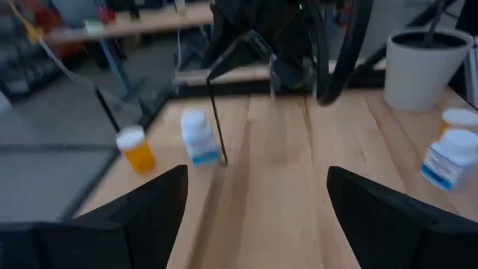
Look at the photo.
After a left-right flip of the image, is the white bottle at pixel (450, 161) to the right or left of the white round cap at pixel (193, 118)?
[A] right
[B] left
[B] left
Someone who gets it right says the white bottle at pixel (450, 161) is on which side of the gripper in the camera view, right or left?
[A] right
[B] left
[A] right
